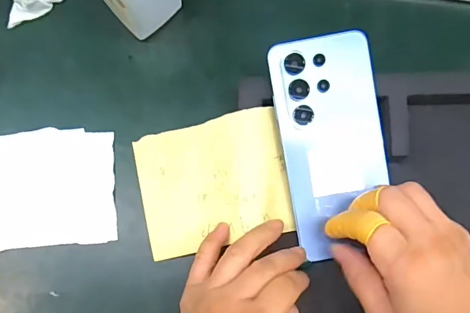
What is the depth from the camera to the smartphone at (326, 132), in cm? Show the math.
Edge pixels: (293, 41), (328, 260)
Physical size across the line of sight ≈ 17.3 cm
Size in the image = √((328 - 293)² + (260 - 41)²) = 222 px
Focal length ≈ 430 px
Depth = focal length × physical size / size in the image = 430 × 17.3 / 222 = 33.5 cm
